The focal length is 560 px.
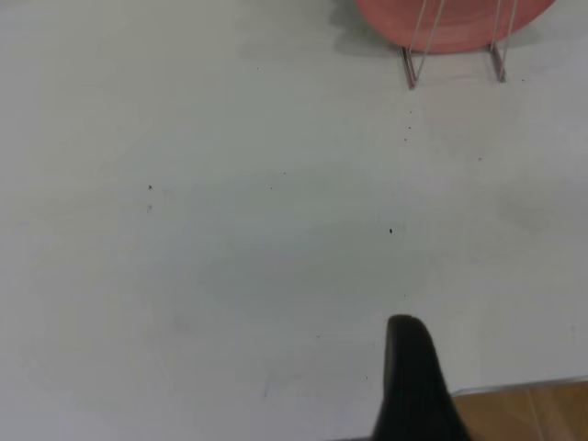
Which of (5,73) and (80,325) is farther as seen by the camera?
(5,73)

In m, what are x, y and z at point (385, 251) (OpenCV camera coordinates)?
(0.070, 0.020, 0.462)

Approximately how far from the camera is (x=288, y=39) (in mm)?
573

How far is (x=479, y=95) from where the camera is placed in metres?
0.53

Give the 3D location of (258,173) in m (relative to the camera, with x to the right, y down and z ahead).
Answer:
(-0.037, -0.049, 0.504)

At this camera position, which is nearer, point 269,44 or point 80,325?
point 80,325

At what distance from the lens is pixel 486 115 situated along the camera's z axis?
1.698ft

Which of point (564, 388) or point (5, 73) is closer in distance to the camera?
point (564, 388)

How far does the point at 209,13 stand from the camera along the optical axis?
0.59 metres

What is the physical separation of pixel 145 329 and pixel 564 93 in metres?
0.42

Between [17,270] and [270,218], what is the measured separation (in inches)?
8.44

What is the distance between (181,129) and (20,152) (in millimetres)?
150

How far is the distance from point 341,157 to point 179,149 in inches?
5.87

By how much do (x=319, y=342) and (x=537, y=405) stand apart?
6.32 inches

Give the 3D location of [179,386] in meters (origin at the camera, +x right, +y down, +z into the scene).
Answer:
(-0.090, 0.119, 0.423)

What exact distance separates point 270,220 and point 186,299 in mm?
96

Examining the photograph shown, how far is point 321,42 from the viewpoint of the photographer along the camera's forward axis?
0.57 metres

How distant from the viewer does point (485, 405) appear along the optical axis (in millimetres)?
404

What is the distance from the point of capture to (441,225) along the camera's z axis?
18.50 inches

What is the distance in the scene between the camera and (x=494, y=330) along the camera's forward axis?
42.8 centimetres

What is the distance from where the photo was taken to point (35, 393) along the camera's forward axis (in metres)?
0.43
